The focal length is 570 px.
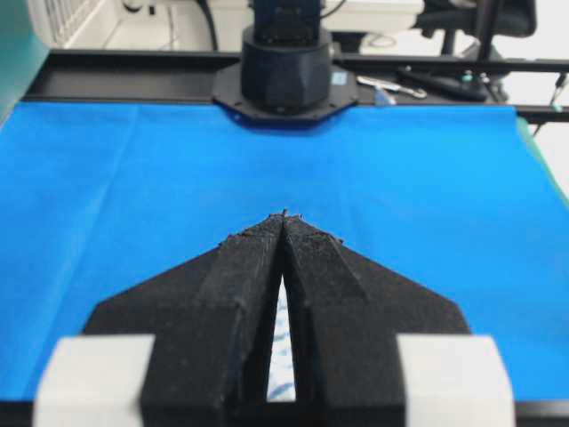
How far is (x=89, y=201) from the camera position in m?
0.610

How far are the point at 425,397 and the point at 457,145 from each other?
2.191 ft

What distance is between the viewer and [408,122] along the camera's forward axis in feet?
2.489

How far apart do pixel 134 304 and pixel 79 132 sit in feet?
2.243

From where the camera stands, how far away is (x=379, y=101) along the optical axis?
79.5cm

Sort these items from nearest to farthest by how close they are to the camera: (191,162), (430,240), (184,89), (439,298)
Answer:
1. (439,298)
2. (430,240)
3. (191,162)
4. (184,89)

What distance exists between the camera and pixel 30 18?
0.867 metres

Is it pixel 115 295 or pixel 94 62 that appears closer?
pixel 115 295

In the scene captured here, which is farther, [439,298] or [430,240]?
[430,240]

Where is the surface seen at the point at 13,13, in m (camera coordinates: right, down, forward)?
(-0.374, -0.281, 0.807)

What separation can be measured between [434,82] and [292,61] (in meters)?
0.264

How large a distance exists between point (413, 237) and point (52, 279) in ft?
1.142

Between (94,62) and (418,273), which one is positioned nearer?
(418,273)

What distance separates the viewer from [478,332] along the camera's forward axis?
8.9cm

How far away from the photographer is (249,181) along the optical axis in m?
0.644

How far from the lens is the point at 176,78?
2.900 ft

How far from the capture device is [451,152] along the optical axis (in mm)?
700

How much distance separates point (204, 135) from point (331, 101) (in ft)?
0.602

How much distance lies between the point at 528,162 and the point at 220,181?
0.372 meters

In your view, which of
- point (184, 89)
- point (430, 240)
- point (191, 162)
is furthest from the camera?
point (184, 89)

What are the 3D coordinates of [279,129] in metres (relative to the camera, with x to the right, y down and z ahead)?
(0.007, -0.105, 0.739)

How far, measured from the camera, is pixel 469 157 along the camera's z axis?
2.265ft

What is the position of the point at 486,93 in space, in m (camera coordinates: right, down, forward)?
(0.316, -0.172, 0.840)
